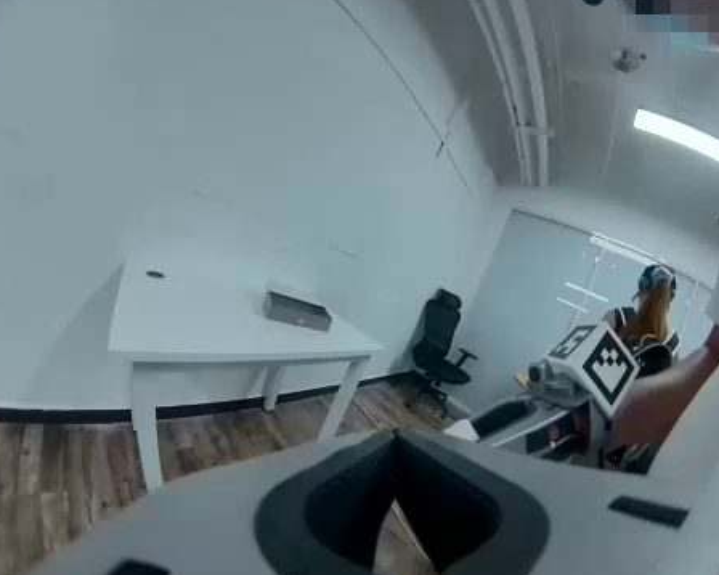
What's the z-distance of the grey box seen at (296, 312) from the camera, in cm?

I'd estimate 77.9 cm.

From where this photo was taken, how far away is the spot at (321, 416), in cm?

About 139.9 cm.

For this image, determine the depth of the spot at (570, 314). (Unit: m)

Close to 1.925 m.

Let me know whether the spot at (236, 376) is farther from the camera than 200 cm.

no

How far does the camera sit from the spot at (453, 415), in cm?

It's roughly 214.8 cm from the lens.

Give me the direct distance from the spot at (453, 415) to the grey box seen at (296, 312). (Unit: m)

They're about 2.170 m apart.

